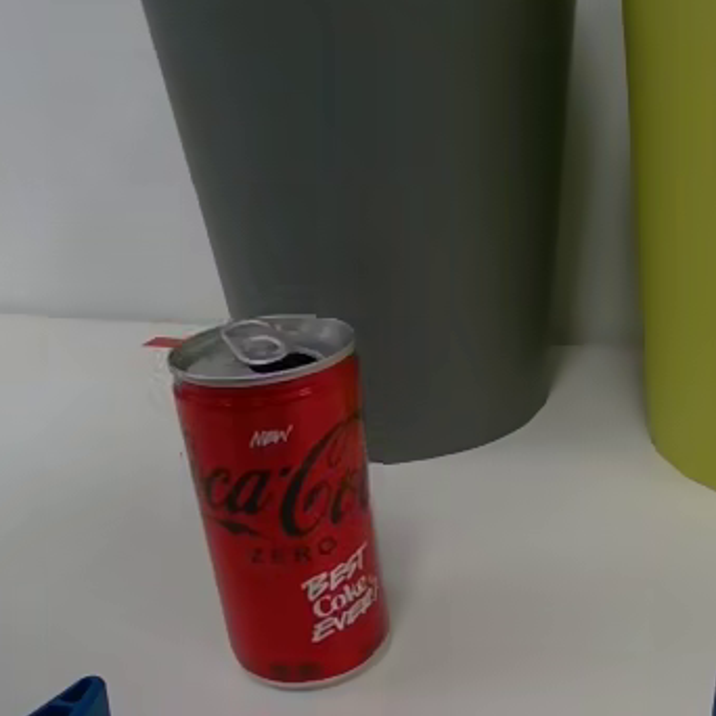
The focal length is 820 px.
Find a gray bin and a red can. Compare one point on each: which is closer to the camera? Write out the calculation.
Gray bin: at (390, 109), depth ≈ 30.9 cm
Red can: at (275, 436), depth ≈ 21.2 cm
Comparison: 21.2 < 30.9
Answer: red can
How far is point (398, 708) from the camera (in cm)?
24.5
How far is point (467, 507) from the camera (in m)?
0.346
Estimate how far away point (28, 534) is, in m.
0.356
